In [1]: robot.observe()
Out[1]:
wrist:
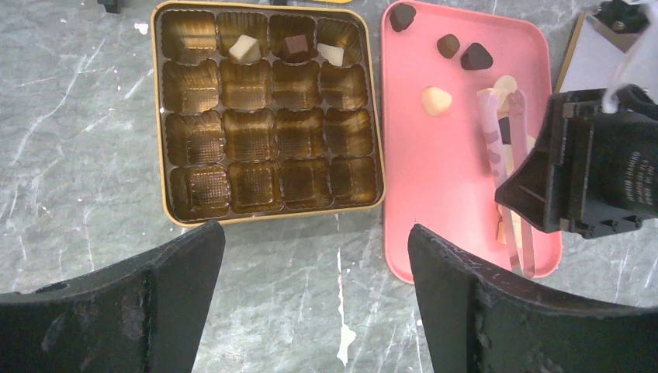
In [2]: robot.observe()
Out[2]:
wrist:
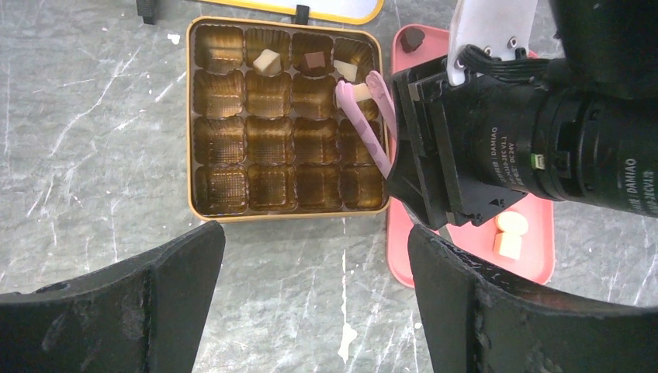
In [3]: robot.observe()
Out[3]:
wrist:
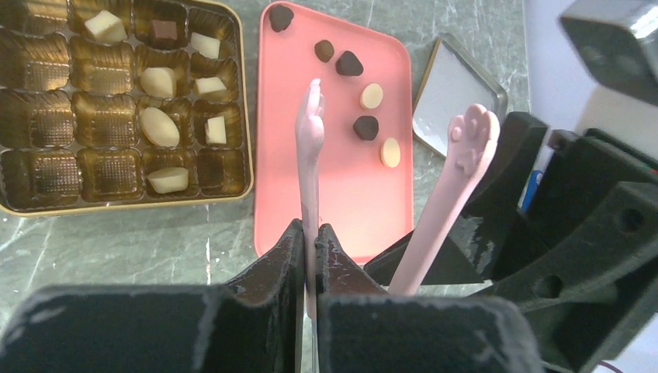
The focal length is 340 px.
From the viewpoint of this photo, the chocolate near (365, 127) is 42.4 centimeters away.
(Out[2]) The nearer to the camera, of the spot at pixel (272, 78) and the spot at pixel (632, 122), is the spot at pixel (632, 122).
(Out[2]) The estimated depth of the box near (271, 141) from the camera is 34.2 centimeters.
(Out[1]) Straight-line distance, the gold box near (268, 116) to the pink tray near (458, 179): 21.8 centimeters.
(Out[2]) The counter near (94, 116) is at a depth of 31.4 centimeters.
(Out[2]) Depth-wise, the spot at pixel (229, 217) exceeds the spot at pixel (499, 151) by 11.6 centimeters.
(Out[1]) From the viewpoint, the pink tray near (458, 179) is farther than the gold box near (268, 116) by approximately 6.6 centimeters.
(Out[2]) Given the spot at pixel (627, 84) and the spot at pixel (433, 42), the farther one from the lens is the spot at pixel (433, 42).
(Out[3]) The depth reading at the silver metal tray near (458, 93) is 53.9 centimeters.
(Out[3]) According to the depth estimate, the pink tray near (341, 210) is 41.8 centimeters from the camera.
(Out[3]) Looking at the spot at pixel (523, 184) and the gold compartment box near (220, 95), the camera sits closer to the spot at pixel (523, 184).
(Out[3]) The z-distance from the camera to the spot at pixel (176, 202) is 27.5 centimeters.
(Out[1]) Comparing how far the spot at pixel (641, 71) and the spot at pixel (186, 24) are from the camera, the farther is the spot at pixel (186, 24).
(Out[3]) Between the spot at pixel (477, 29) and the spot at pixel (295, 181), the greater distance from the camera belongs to the spot at pixel (477, 29).
